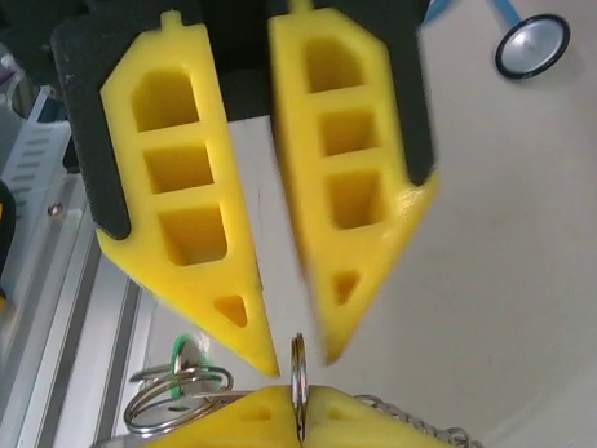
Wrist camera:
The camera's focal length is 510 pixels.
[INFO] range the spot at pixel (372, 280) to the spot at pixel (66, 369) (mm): 223
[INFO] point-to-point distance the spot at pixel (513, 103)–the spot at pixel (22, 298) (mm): 315
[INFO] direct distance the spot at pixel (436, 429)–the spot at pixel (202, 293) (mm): 171
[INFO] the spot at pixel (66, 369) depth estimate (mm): 257
